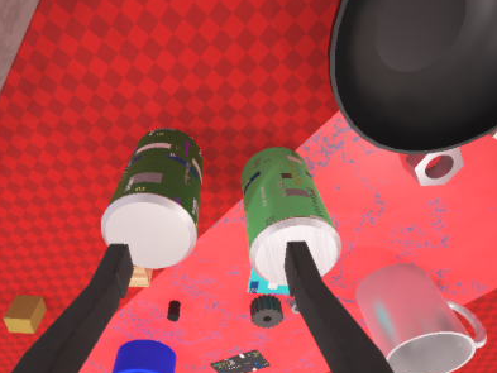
- the bowl located at (462, 27) horizontal side vs hand: right
- the mug located at (411, 315) offset from gripper (L/R): right 20.9 centimetres
- lateral gap from the jaws to the nut located at (435, 171): right 21.4 centimetres
- gap fingertips the can located at (157, 200): 6.0 centimetres
